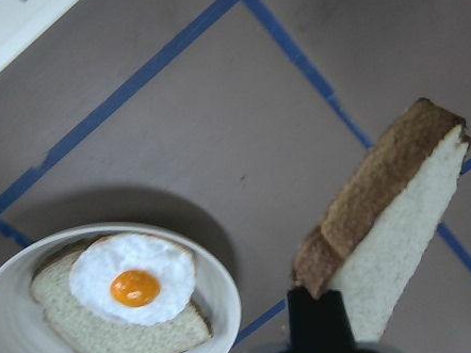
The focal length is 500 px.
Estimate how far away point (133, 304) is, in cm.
38.0
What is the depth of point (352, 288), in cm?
15.7
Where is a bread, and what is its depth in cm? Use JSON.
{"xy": [366, 247], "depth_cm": 15.6}
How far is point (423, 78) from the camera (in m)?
0.367
